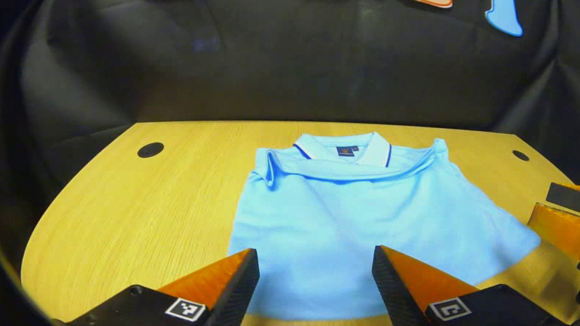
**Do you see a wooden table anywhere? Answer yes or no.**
yes

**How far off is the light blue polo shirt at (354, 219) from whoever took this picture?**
~0.239 m

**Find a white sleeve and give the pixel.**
I can't find the white sleeve in this picture.

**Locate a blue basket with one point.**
This photo doesn't show any blue basket.

